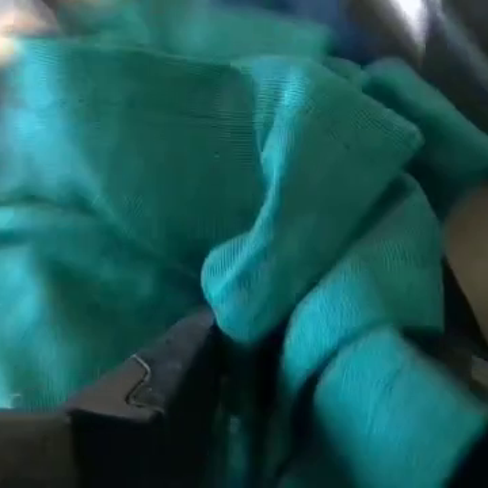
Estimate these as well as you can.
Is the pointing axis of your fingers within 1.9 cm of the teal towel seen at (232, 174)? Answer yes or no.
no
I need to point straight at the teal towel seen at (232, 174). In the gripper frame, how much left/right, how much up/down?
left: 16 mm; up: 35 mm
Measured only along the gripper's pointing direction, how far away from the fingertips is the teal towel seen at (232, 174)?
13 mm
